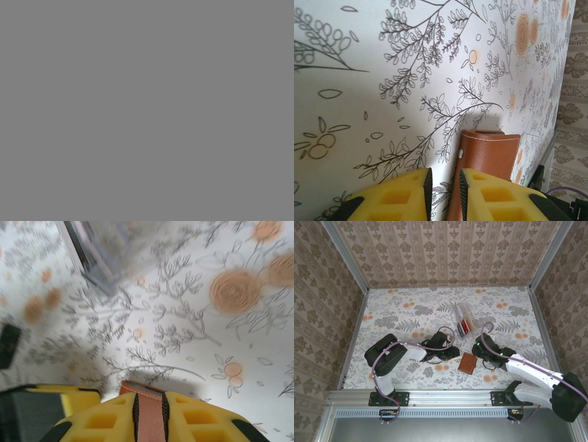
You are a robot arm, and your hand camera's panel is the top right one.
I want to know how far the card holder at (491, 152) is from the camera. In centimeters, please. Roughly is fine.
around 12 cm
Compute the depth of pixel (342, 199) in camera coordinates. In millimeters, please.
around 65 mm
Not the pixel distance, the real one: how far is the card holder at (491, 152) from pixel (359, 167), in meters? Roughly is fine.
around 0.08 m
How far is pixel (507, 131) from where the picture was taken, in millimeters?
around 196 mm
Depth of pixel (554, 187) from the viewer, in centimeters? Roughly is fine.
around 60 cm
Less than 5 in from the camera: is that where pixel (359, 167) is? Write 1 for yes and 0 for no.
1
